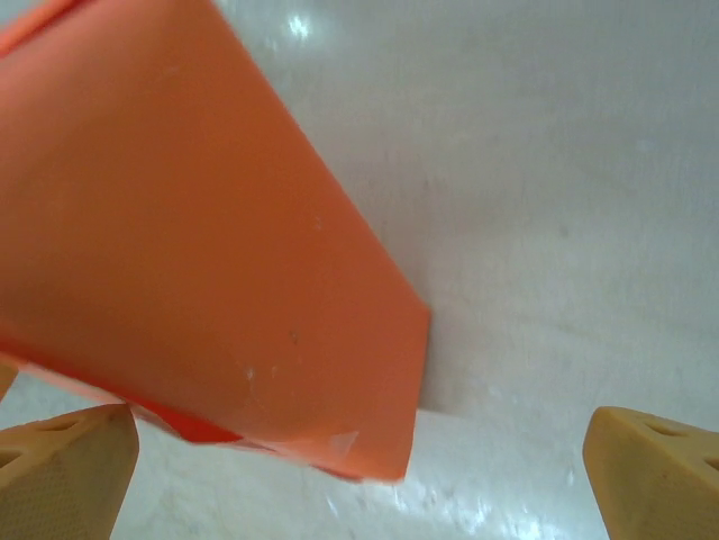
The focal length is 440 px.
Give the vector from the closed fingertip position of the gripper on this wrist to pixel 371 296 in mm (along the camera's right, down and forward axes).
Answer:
(4, -25, 46)

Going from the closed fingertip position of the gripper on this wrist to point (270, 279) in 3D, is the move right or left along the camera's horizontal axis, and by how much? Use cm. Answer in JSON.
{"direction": "left", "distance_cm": 2.0}

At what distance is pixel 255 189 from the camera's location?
0.096m

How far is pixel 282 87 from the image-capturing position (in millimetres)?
240

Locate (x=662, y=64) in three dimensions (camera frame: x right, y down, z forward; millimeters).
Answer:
(104, -69, 149)

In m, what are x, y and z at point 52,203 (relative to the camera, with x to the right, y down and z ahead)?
(-0.047, -0.010, 0.068)

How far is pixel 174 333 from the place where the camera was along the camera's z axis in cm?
8.3

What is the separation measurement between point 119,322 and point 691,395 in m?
0.167

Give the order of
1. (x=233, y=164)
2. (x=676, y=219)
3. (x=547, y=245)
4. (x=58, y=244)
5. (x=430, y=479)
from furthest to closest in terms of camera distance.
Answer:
(x=430, y=479) → (x=547, y=245) → (x=676, y=219) → (x=233, y=164) → (x=58, y=244)

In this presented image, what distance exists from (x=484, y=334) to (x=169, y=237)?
0.439 feet

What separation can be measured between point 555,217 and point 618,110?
0.042 meters

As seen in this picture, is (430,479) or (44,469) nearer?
(44,469)

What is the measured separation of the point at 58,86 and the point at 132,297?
0.117 ft

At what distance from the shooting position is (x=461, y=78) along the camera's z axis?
0.612 feet

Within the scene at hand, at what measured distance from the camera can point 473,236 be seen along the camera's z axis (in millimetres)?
182

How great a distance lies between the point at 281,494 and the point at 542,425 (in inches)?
5.53

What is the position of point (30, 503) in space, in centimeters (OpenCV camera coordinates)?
(-5.0, 3.6, 6.8)

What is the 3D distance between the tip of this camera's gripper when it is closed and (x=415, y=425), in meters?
0.091

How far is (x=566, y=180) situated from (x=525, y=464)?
0.108 metres

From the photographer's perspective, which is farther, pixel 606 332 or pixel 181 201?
pixel 606 332

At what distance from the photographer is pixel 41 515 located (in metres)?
0.070

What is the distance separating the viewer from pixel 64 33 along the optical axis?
2.90 inches

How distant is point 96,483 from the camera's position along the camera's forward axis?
8.3cm

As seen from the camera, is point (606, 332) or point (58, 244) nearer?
point (58, 244)

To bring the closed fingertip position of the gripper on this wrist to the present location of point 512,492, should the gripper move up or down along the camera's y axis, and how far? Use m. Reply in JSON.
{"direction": "down", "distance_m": 0.053}

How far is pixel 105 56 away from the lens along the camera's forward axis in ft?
0.240

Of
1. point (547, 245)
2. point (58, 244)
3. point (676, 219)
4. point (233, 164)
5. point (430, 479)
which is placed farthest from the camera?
point (430, 479)
